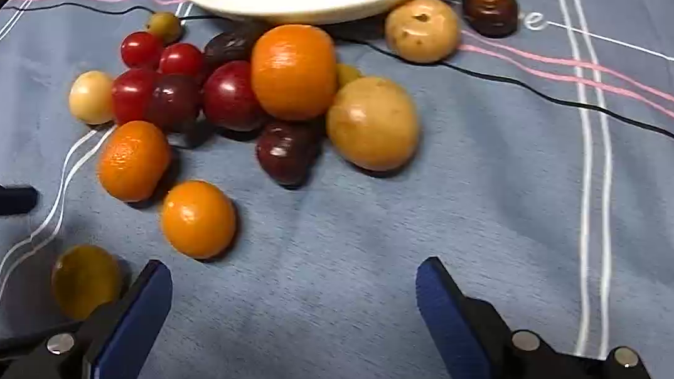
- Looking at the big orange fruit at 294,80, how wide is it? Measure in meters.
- 0.039m.
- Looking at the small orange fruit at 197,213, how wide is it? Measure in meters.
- 0.037m.
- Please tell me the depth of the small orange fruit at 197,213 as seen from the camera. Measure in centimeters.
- 16.9cm.
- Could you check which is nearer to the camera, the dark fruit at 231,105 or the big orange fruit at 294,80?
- The big orange fruit.
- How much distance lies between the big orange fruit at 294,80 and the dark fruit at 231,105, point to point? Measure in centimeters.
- 4.6cm.
